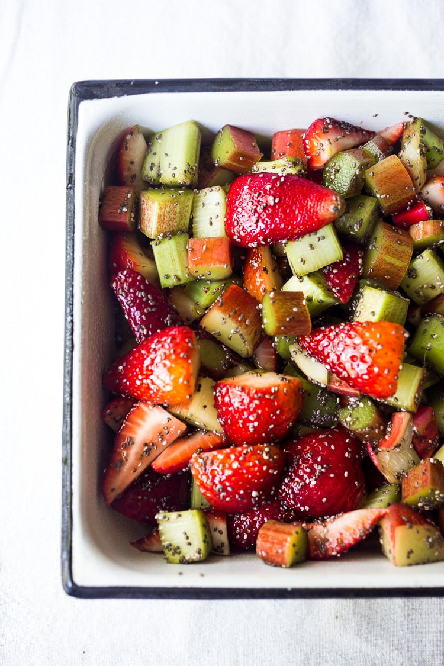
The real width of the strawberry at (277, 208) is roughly 2.6 centimetres.
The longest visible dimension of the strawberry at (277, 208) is 4.5 centimetres.
